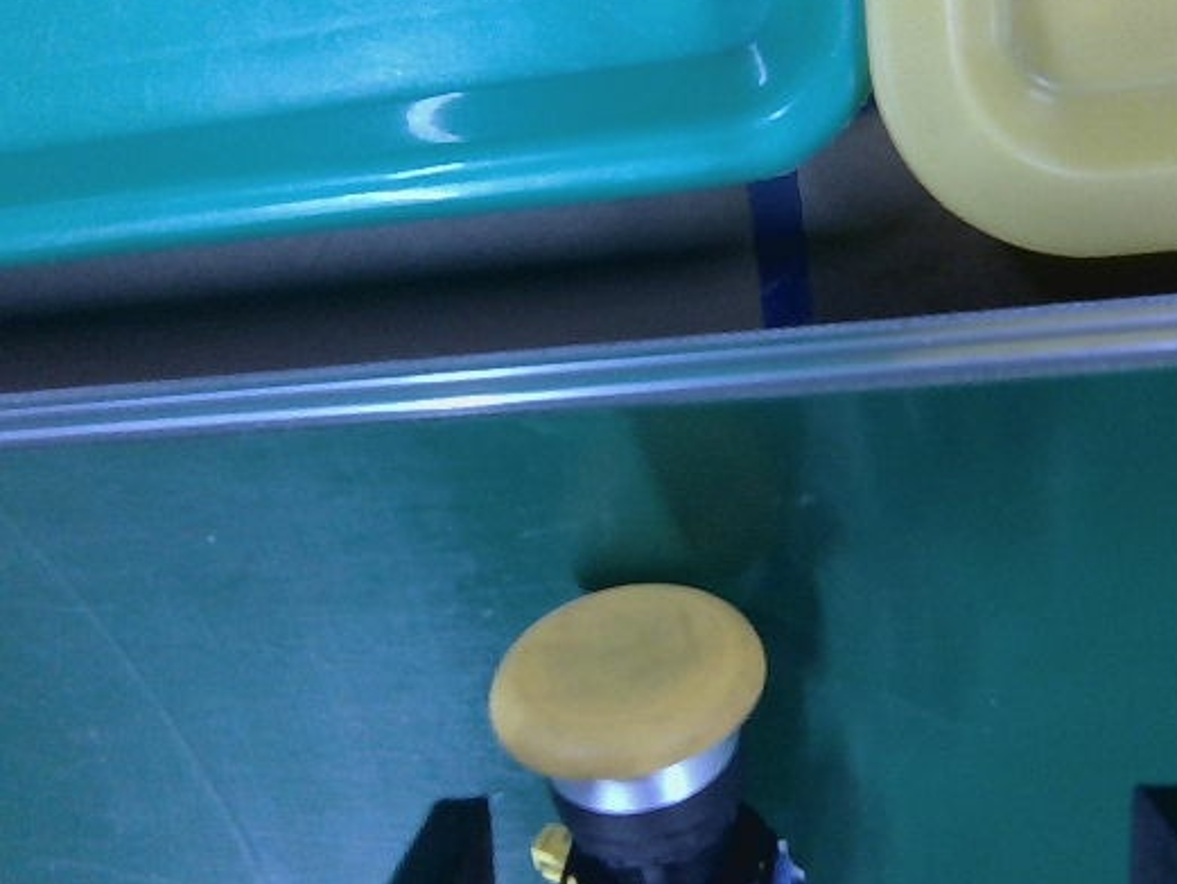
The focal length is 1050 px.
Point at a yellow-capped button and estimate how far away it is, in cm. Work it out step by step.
Location: (635, 674)
Edge pixels: (493, 726), (757, 638)
Size in the image = √((757 − 493)² + (726 − 638)²) = 278 px
Actual size ≈ 3.9 cm
Depth = focal length × actual size ÷ size in the image = 1050 × 3.9 ÷ 278 = 14.7 cm
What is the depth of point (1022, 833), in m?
0.171
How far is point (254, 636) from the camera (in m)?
0.176
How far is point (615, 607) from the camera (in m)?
0.156
